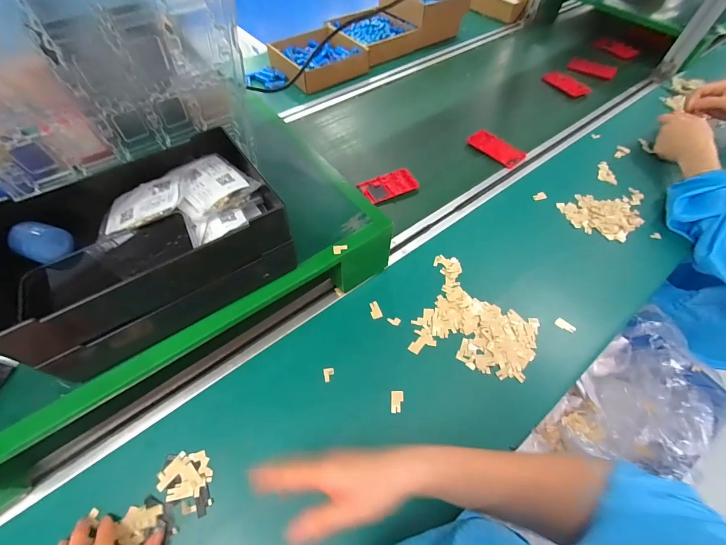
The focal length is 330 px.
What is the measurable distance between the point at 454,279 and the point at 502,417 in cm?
21.0

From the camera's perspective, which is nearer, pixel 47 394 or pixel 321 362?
pixel 47 394

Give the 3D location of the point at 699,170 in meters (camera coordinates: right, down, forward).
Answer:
(0.628, -0.191, 0.618)

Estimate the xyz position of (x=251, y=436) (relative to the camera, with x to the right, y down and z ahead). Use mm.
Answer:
(-139, 203, 412)

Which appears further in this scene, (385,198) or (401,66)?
(401,66)

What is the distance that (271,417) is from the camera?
1.407 feet

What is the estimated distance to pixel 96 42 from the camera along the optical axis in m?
0.26

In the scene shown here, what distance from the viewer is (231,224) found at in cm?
34.3

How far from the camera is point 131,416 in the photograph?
0.41 meters

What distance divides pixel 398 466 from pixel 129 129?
16.72 inches

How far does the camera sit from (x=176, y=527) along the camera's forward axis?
0.36m

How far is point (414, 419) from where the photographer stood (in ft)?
1.44

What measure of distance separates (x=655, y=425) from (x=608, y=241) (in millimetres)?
322

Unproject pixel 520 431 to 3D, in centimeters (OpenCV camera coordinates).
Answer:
(20.1, 20.3, 42.2)

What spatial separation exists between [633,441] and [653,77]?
946 mm

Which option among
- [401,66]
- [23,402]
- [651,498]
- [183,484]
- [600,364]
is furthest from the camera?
[401,66]

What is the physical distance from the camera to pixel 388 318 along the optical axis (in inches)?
19.73

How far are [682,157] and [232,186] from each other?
0.83 m

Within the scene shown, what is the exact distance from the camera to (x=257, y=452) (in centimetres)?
40.6

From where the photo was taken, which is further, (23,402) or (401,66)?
(401,66)

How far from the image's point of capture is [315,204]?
471mm

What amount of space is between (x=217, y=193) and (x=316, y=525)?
0.32 meters

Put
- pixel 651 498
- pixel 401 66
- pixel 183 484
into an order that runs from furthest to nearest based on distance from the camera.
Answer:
pixel 401 66 → pixel 183 484 → pixel 651 498
